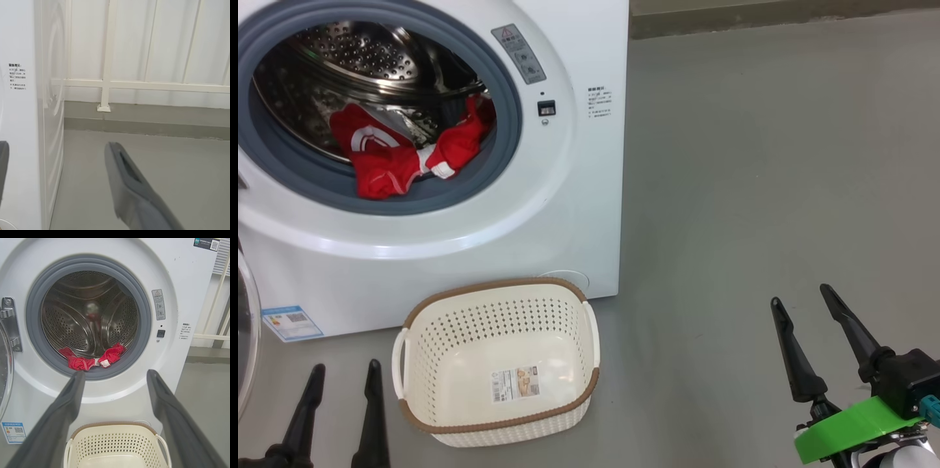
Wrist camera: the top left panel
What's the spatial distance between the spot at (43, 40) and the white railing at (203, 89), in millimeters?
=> 1193 millimeters
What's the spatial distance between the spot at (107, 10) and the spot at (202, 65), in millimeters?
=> 612 millimeters
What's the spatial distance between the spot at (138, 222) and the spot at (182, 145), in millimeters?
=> 1294 millimeters
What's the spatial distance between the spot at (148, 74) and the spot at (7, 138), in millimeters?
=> 1096 millimeters
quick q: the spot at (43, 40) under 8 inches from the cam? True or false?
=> False
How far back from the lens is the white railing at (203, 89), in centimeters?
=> Roughly 148.2 centimeters from the viewpoint.
